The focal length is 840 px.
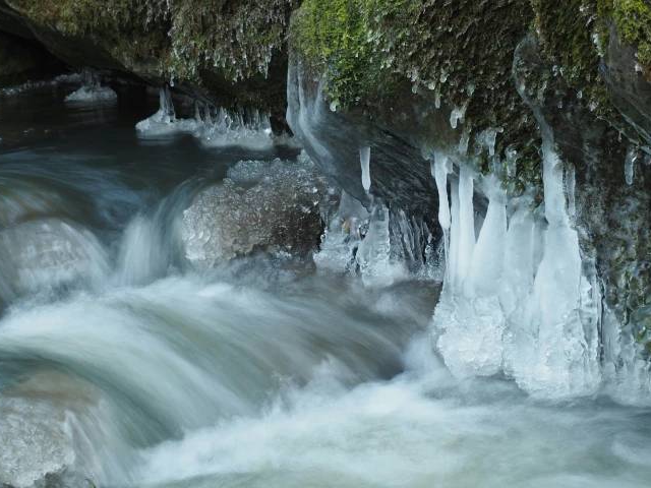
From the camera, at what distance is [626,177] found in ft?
12.1

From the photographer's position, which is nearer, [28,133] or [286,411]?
[286,411]

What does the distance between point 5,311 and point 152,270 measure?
1.02 meters

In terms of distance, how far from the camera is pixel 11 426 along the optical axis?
3.89 metres

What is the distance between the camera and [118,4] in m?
7.74

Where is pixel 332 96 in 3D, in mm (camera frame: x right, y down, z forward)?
(37, -807, 4580)

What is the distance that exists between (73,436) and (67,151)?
4.39 metres

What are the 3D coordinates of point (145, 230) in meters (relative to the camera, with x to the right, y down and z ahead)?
(-1.33, -0.10, 6.29)

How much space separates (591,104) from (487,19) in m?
0.74

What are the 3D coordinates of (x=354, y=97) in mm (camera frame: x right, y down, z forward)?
(158, -801, 4571)

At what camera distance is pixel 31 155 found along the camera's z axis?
7659 mm

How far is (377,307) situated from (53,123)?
207 inches

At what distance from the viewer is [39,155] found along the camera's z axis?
25.2 ft

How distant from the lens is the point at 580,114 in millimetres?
3750

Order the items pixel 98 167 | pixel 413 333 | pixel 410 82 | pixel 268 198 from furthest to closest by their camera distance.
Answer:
pixel 98 167 > pixel 268 198 > pixel 413 333 > pixel 410 82

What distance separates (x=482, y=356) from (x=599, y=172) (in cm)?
133

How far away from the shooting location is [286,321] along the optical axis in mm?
5250

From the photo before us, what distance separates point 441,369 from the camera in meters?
4.85

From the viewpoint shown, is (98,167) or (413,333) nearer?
(413,333)

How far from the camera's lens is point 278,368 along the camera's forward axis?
4.81 meters

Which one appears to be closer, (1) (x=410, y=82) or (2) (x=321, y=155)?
(1) (x=410, y=82)

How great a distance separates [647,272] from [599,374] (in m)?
0.67

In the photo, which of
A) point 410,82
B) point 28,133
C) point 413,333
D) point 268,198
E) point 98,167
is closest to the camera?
point 410,82
